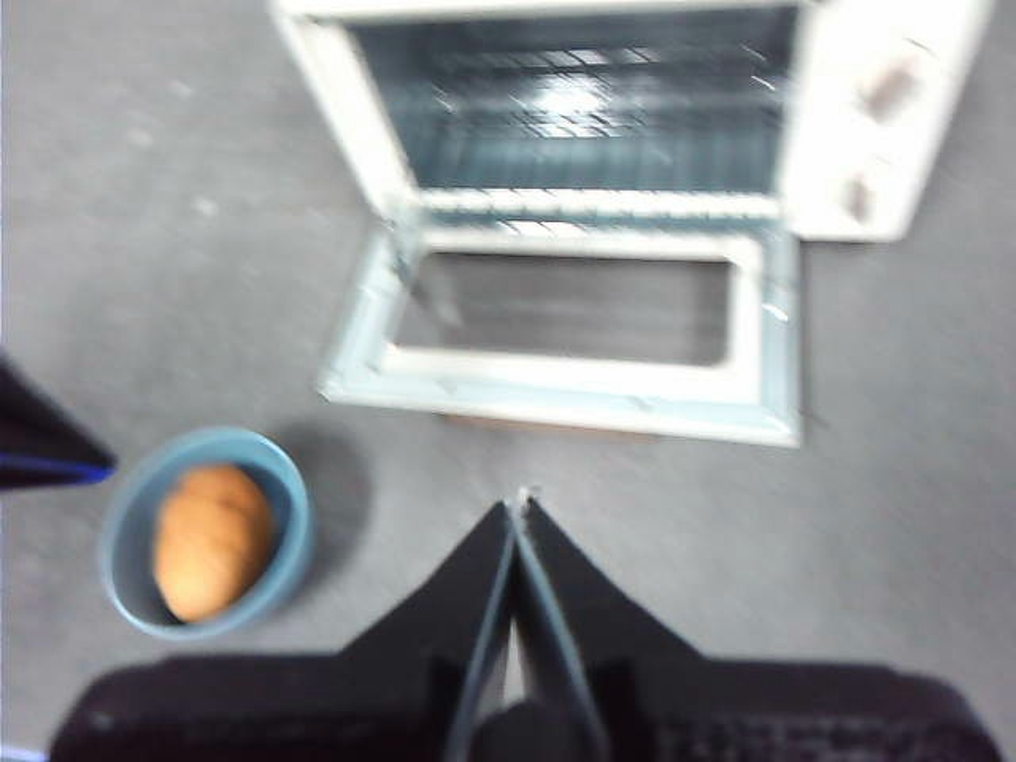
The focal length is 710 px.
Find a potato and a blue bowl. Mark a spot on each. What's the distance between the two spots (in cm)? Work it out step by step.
Potato: at (211, 542), depth ≈ 40.3 cm
Blue bowl: at (288, 532), depth ≈ 44.9 cm
Difference in the image plane ≈ 2.8 cm
Depth difference = 44.9 − 40.3 = 4.6 cm
Distance = √(difference in the image plane² + depth difference²) = √(2.8² + 4.6²) = 5.4 cm
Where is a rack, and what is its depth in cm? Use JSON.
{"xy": [588, 134], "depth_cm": 49.0}
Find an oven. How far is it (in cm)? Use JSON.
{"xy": [889, 96], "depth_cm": 36.6}
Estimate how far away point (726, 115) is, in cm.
45.5
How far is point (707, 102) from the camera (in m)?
0.450
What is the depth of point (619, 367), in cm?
44.7
